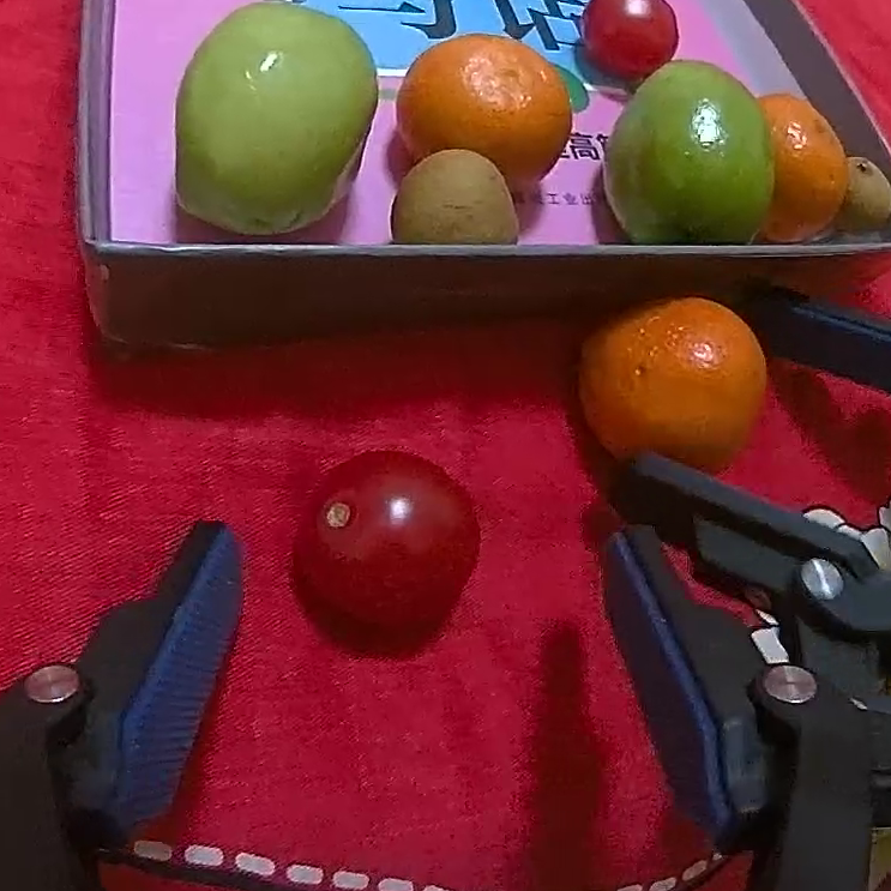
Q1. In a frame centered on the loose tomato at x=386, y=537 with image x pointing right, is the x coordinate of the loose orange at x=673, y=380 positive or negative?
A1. positive

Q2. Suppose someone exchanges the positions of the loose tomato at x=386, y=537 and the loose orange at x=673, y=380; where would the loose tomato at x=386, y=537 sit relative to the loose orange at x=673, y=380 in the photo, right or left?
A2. right

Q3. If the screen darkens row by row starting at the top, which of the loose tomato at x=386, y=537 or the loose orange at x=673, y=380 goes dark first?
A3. the loose orange

